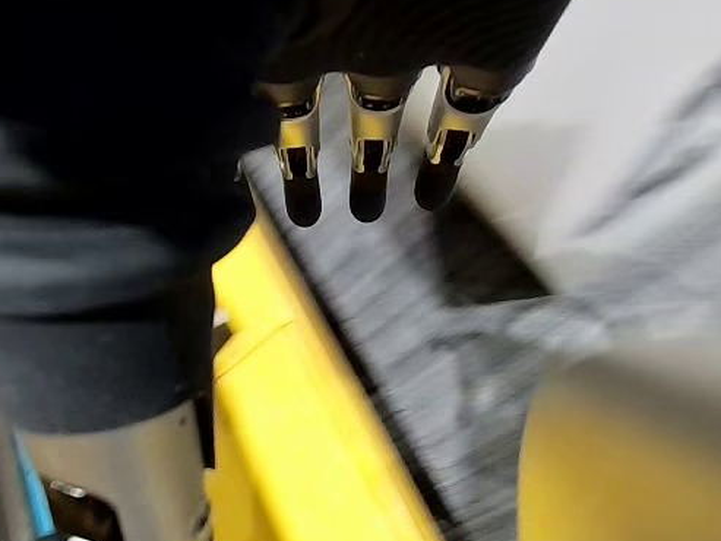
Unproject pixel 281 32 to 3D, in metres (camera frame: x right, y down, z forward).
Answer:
(-0.009, -0.027, 0.051)

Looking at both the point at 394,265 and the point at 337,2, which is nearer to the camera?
the point at 337,2

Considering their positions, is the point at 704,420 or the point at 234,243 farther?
the point at 704,420

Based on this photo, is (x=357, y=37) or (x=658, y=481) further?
(x=658, y=481)

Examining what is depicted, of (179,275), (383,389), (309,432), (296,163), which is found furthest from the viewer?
(383,389)

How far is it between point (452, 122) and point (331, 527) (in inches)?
17.13

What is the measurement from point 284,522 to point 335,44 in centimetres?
49.8

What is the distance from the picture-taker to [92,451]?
5.9 centimetres

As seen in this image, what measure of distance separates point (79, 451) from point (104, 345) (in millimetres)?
18

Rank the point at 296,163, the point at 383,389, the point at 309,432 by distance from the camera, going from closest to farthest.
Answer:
1. the point at 296,163
2. the point at 309,432
3. the point at 383,389

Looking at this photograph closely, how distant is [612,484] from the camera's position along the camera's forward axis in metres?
0.156

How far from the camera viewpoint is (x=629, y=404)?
17.7cm

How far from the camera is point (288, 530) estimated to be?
17.82 inches

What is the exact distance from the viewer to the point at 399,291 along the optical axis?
0.613m

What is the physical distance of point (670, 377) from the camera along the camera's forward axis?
0.601 feet

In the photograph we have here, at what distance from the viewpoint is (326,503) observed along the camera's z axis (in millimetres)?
439

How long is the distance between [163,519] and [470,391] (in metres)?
0.523

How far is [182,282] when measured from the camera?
0.188 feet

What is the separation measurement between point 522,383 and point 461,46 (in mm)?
520

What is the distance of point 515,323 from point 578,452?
0.380m

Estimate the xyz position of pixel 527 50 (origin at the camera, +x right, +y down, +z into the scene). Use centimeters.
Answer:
(2.6, -3.5, 7.3)

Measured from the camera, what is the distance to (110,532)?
6.6 cm

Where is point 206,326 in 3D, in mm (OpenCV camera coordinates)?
(-24, 9, 67)
